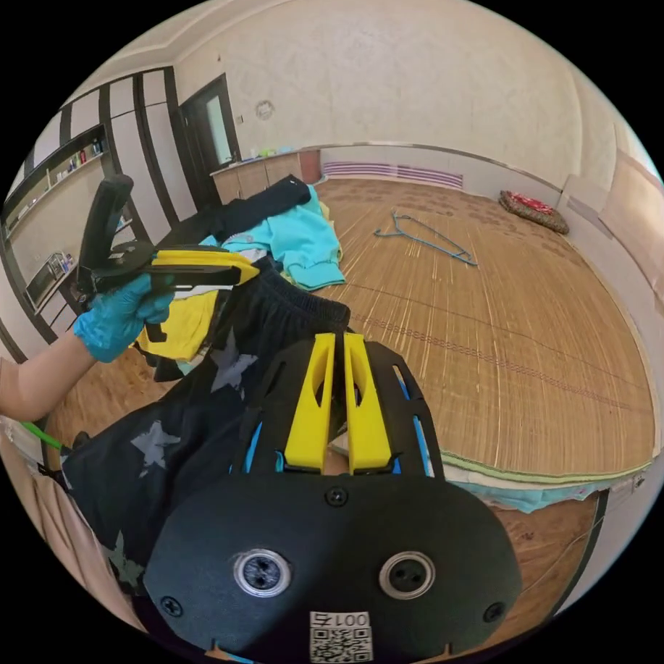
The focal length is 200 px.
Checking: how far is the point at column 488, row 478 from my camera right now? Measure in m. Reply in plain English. In this image, the depth of the point at column 488, row 478 is roughly 0.173 m.
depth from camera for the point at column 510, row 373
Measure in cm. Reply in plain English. Looking through the camera, the point at column 510, row 373 is about 26.4 cm away.
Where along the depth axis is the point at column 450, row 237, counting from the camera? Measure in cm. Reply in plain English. The depth of the point at column 450, row 237 is 61.1 cm.
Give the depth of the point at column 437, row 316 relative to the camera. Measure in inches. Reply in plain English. From where the picture was taken, the point at column 437, row 316 is about 14.2 in away.
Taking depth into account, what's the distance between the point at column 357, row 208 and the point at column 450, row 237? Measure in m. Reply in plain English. Going straight from the point at column 357, row 208 to the point at column 450, row 237 covers 0.460 m.
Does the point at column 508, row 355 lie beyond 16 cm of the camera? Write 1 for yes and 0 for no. 1
